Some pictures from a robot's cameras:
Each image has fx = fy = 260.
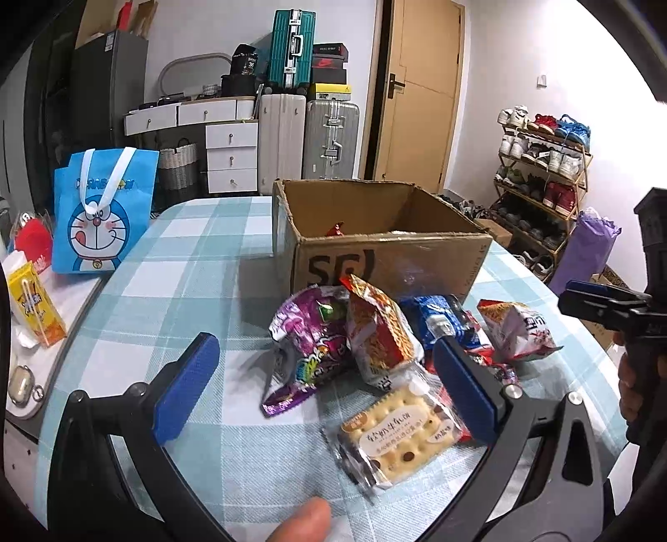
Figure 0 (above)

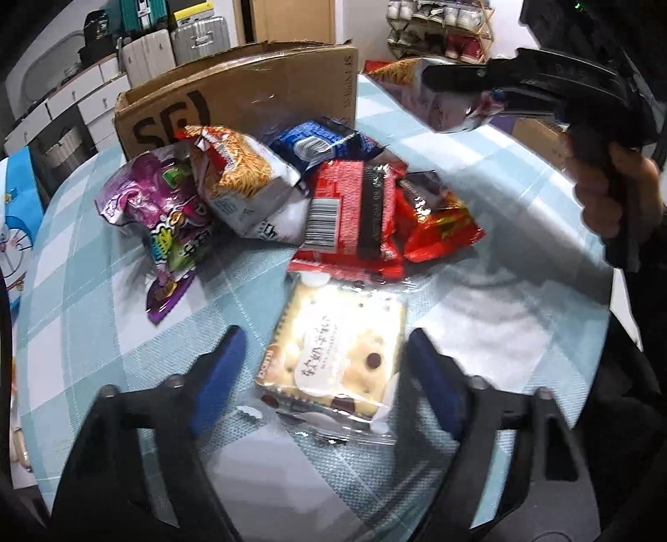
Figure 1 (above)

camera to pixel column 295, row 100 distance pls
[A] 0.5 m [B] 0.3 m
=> [B] 0.3 m
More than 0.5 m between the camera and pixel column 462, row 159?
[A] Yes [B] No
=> [B] No
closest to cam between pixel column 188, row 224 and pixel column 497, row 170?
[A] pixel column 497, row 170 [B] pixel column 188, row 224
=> [B] pixel column 188, row 224
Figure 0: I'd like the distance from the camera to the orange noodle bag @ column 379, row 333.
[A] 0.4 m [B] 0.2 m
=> [B] 0.2 m
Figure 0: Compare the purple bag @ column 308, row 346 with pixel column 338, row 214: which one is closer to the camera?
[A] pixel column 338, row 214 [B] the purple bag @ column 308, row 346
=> [B] the purple bag @ column 308, row 346
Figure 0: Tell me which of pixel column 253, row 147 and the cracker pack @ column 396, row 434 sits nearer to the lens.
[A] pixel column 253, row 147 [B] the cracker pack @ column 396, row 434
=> [B] the cracker pack @ column 396, row 434
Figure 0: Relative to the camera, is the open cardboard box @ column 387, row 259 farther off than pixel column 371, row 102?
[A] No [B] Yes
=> [A] No
